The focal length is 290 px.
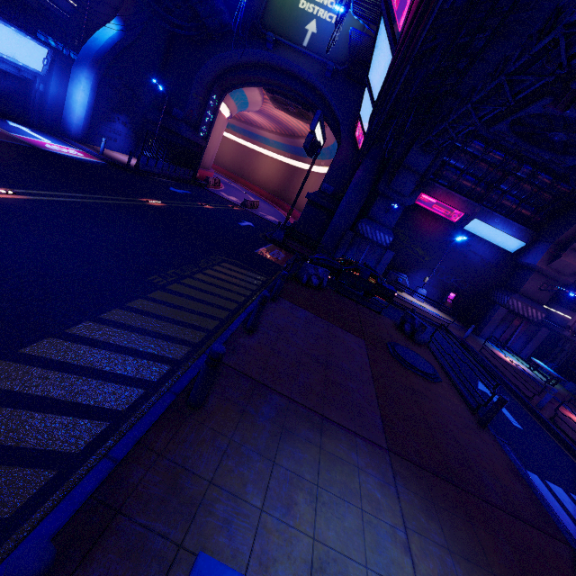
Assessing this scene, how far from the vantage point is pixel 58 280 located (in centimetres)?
592

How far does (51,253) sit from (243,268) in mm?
6433

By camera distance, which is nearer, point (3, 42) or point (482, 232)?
point (3, 42)

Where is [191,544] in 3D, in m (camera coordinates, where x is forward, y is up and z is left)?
(2.87, -2.55, 0.96)

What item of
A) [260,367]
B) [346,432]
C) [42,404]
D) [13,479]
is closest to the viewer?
[13,479]

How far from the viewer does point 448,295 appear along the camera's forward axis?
2473 cm

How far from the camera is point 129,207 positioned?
12469 millimetres

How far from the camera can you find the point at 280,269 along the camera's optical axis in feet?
47.6

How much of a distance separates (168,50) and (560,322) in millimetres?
37003

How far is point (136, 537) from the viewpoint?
2.73 metres

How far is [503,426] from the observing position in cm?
949

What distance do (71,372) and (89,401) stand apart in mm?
620

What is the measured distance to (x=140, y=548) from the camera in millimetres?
2672

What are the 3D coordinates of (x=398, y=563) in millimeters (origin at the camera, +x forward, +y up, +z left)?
(3627, -3474, -1388)

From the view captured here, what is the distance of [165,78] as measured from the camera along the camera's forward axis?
949 inches

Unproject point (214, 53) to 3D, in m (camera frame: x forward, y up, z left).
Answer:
(23.05, 18.76, 5.87)

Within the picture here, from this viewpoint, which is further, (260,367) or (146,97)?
(146,97)

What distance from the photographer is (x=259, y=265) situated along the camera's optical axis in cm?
1343

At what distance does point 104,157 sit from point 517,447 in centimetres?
2538

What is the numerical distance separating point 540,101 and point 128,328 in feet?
59.9

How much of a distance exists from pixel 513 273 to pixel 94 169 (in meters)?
31.3

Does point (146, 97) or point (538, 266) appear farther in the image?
point (146, 97)

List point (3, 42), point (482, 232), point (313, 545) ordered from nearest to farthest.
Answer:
point (313, 545), point (3, 42), point (482, 232)
